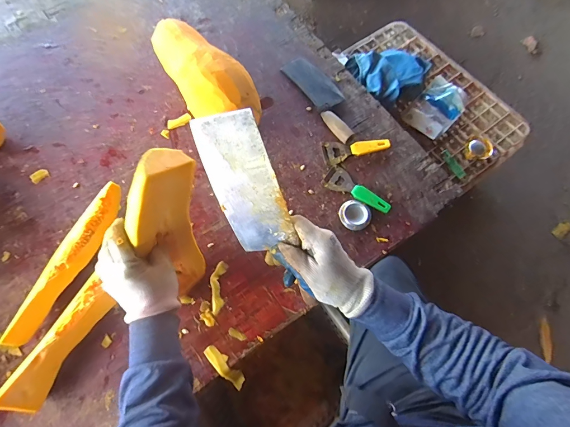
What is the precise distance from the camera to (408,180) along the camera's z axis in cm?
67.3

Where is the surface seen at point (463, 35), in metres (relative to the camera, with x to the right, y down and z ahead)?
(0.620, -0.620, 1.140)

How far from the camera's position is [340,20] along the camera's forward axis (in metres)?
1.188

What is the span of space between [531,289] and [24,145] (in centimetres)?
129.1

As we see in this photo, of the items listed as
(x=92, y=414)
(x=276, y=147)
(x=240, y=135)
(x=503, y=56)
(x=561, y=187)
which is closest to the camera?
(x=240, y=135)

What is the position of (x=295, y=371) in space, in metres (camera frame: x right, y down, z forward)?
(0.025, 0.391, 0.797)

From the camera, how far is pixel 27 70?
0.733m

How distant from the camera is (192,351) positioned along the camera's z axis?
1.883 feet

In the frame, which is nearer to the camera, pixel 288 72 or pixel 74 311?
pixel 74 311

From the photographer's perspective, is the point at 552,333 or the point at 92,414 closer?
the point at 92,414

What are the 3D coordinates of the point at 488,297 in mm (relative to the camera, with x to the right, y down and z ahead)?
(557, 231, 902)

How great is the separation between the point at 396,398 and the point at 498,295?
58.8 centimetres

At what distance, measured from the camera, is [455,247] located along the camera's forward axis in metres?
0.934

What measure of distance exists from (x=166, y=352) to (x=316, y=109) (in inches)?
22.32

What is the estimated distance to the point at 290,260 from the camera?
385 millimetres

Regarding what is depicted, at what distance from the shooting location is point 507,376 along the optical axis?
0.344 meters

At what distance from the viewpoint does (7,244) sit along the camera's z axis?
24.12 inches

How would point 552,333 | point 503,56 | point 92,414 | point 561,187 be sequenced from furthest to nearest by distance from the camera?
point 503,56
point 561,187
point 552,333
point 92,414

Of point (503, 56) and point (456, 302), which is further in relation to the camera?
point (503, 56)

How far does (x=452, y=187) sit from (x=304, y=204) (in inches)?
11.92

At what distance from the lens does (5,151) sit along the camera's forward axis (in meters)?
0.679

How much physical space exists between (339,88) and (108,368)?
73.5 cm

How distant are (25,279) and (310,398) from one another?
652 millimetres
